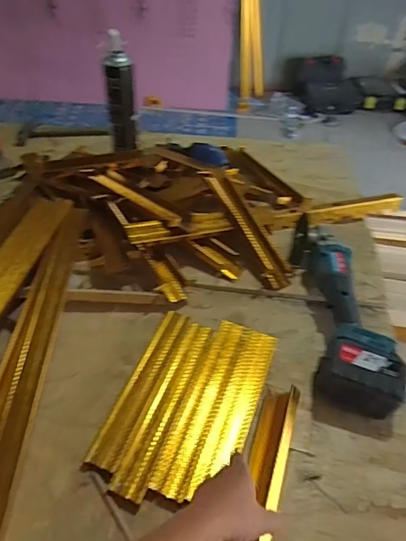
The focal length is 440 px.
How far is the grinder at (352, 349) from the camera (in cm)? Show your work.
Edge pixels: (297, 220), (389, 415)
Physical size: about 36.9 cm
Size in the image = sqrt((389 - 297)^2 + (415 - 220)^2) = 216 px
Depth = focal length * physical size / size in the image = 440 * 36.9 / 216 = 75.2 cm
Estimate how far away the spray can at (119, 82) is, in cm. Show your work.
Edge pixels: (115, 29), (123, 150)
Physical size: about 26.9 cm
Size in the image = sqrt((123 - 115)^2 + (150 - 29)^2) = 121 px
Depth = focal length * physical size / size in the image = 440 * 26.9 / 121 = 97.8 cm
